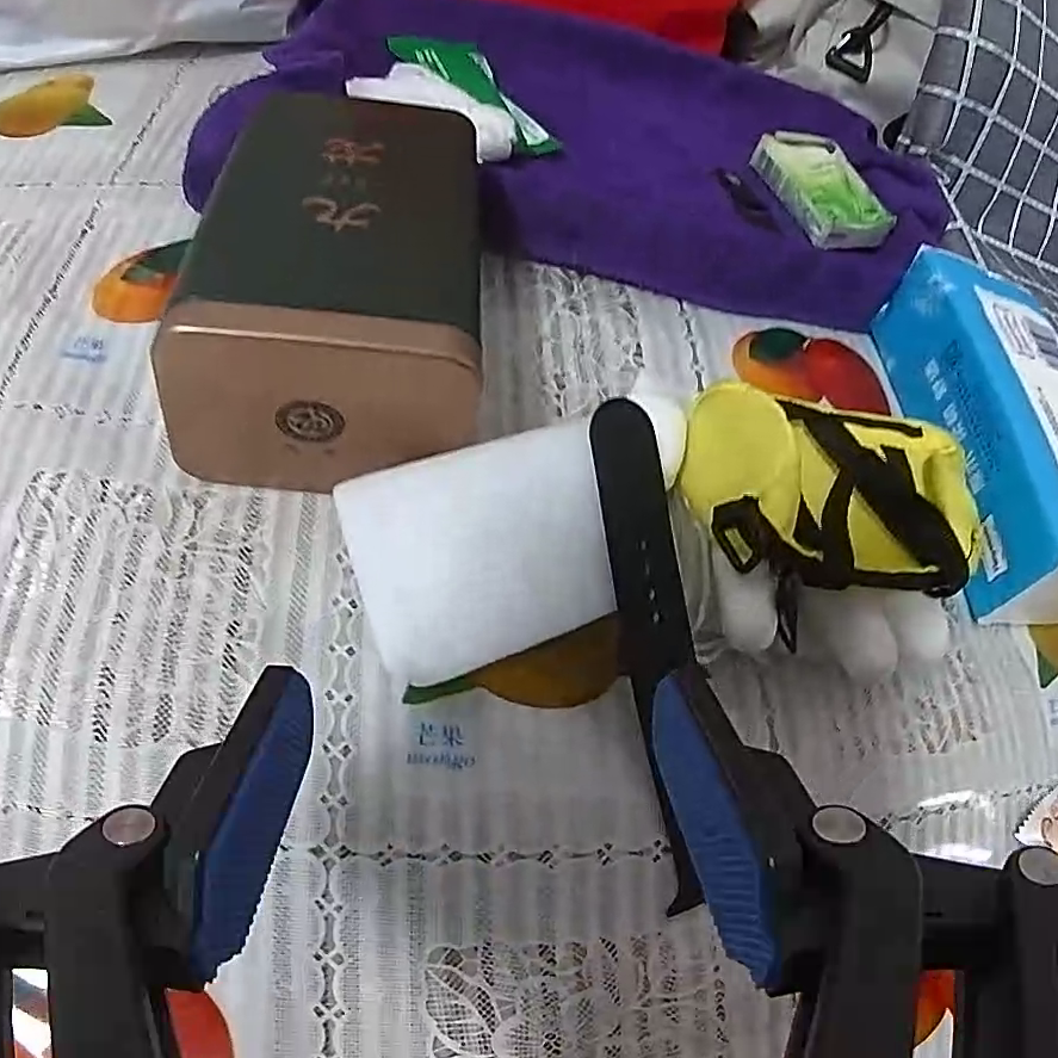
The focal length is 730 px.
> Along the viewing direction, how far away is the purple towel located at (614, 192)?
Roughly 26.3 cm.
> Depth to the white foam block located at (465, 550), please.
Roughly 16.5 cm.
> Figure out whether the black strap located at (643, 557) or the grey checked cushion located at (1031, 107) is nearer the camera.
The black strap.
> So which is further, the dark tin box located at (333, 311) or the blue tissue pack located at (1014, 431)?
The blue tissue pack.
